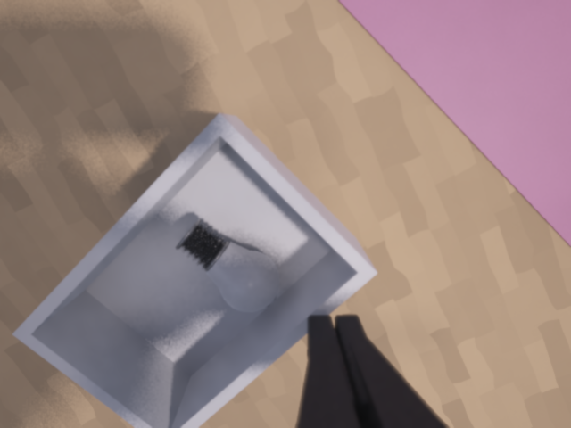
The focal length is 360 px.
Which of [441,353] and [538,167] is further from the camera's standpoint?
[441,353]

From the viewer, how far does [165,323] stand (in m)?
0.15

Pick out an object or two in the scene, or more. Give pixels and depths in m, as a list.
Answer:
- tray (169, 307): 0.147 m
- bulb (234, 269): 0.123 m

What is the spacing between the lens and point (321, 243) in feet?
0.46

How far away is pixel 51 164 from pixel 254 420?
0.14 metres

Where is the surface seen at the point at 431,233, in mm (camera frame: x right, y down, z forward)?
(58, 8, 143)

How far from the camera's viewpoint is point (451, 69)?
12.7 cm

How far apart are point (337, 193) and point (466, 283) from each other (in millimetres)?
67

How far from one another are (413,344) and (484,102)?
10.2 cm

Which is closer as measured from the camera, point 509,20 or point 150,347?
point 509,20

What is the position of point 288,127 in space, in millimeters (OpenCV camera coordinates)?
(1, -32, 133)

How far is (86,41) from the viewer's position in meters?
0.13

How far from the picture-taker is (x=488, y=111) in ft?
0.43

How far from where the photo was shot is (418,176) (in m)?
0.14

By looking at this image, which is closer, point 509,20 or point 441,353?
point 509,20

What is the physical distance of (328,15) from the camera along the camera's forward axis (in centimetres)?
12.4

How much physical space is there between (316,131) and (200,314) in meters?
0.09

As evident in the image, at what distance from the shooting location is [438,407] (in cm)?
16.3
